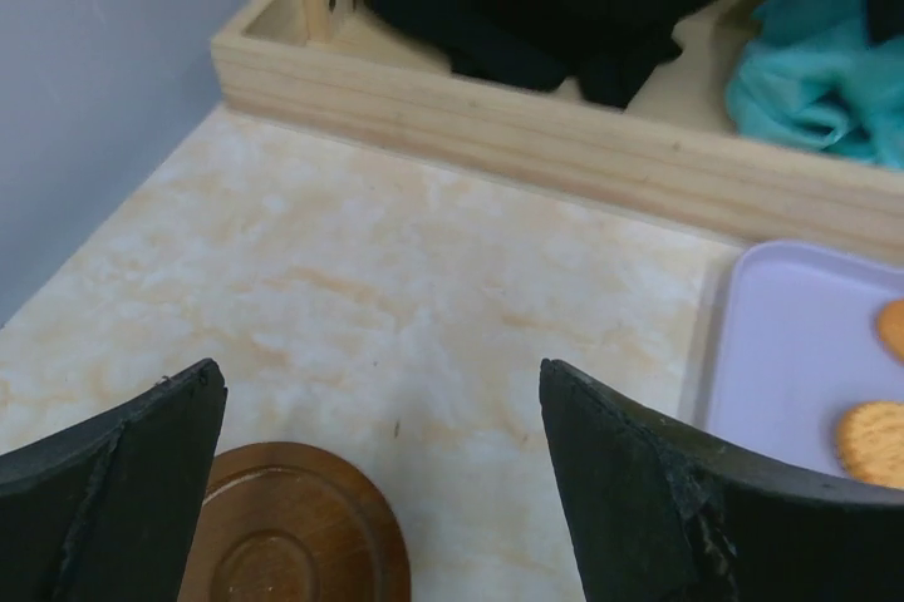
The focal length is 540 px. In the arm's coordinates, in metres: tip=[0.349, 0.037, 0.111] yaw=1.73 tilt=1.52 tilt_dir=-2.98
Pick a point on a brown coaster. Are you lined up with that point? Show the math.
Brown coaster: pixel (291, 527)
Spot straight below the gripper: (388, 488)
Gap right in the image ~ -0.037 m
Gap up in the image ~ -0.018 m
Image right, in the arm's axes = (cos(yaw), sin(yaw)) = (cos(1.73), sin(1.73)) = (-0.159, 0.987)
Image up, in the arm's axes = (-sin(yaw), cos(yaw)) = (-0.987, -0.159)
Move = gap right * image right + gap up * image up = -0.037 * (-0.159, 0.987) + (-0.018) * (-0.987, -0.159) = (0.024, -0.034) m
Goal = tip + move = (0.349, 0.037) + (0.024, -0.034) = (0.373, 0.003) m
Distance to move = sqrt(0.024**2 + (-0.034)**2) = 0.042 m
Lined up (within 0.02 m)? 0.042 >= 0.02, so no
